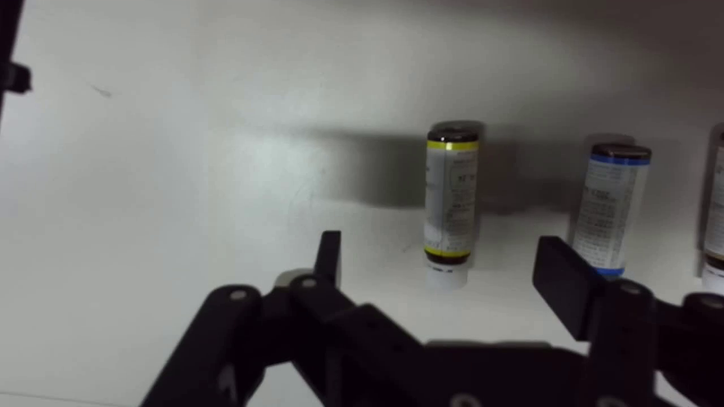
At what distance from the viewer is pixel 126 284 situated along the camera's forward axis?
249 mm

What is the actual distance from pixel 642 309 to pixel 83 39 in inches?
10.14

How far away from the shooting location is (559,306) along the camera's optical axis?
0.473 ft

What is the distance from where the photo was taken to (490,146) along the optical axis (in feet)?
0.677

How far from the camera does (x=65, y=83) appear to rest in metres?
0.214

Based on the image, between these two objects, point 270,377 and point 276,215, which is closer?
point 276,215

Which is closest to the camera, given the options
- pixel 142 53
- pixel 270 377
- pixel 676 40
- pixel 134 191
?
pixel 676 40

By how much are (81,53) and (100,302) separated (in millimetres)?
144

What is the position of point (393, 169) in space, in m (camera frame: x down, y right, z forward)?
(-0.018, 0.015, 0.214)

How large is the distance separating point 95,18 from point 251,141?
0.308 feet

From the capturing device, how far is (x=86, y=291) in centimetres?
25.2

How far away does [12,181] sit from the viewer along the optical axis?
0.234m

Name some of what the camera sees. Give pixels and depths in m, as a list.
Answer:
- blue-banded bottle (611, 208): 0.191 m

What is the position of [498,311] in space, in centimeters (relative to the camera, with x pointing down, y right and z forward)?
(6.0, 7.5, 23.3)

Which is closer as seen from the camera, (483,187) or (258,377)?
(258,377)

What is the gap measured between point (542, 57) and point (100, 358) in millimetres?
312

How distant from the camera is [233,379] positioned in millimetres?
89

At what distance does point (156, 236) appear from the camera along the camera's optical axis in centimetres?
23.7
